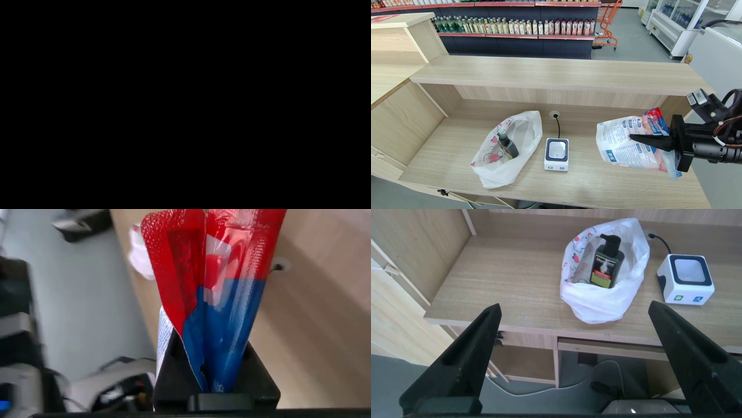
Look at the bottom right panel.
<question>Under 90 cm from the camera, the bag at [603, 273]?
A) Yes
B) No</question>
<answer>A</answer>
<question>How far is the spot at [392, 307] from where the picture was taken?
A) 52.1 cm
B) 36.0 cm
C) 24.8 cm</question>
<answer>A</answer>
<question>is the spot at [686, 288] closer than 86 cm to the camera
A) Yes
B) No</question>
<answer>A</answer>
